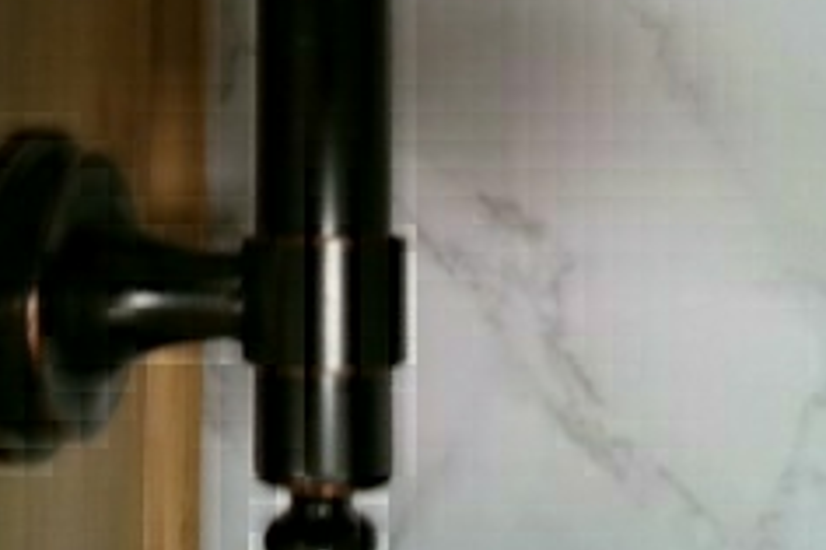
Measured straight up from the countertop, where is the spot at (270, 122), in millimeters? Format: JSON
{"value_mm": 90}
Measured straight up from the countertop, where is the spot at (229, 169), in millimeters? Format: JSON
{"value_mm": 0}
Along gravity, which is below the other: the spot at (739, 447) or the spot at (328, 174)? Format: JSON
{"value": "spot at (739, 447)"}
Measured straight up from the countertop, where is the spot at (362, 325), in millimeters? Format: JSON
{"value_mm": 91}
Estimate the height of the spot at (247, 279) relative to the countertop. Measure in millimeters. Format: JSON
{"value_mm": 91}
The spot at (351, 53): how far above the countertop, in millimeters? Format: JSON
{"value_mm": 91}
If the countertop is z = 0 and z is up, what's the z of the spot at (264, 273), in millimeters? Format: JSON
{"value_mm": 93}
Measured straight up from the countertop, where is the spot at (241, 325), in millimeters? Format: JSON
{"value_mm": 90}
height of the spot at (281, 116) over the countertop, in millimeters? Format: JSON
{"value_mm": 91}
